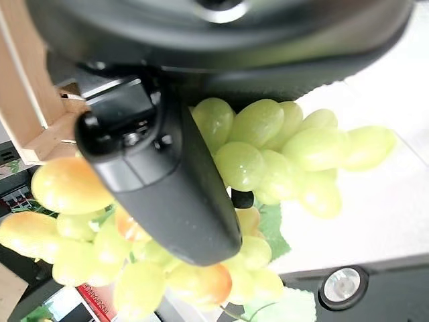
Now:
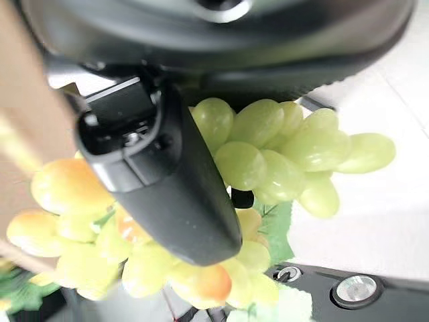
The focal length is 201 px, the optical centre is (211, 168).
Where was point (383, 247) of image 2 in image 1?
[356, 235]
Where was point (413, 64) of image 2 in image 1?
hidden
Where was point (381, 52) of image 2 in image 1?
on the gripper
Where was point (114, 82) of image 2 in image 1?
moved
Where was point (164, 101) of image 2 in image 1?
on the gripper
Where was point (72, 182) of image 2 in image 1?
moved
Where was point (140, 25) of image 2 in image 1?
on the gripper
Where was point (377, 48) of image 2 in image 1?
on the gripper
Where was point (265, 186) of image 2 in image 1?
moved
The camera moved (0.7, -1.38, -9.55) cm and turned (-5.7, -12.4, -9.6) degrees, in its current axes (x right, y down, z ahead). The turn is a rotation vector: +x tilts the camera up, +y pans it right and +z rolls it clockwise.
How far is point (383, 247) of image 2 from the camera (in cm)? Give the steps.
Match in image 1: (356, 235)
Lens distortion: small
Corrected for the turn = (356, 235) rotated by (5.7, 12.4, 9.6) degrees = (412, 255)
Parallax in x = 412 − 383 = 29 px
Pixels from centre = 412 − 211 = 201 px
Depth = (focal length × move right − pixels from centre × move ahead) / parallax = (201 × 0.7 − 201 × (-9.55)) / 29 = (140.7 − (-1919.55)) / 29 = 2060.25 / 29 = 71.0 cm
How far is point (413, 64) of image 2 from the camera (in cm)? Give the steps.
Match in image 1: hidden, so can't triangulate
Depth ≈ 46.9 cm
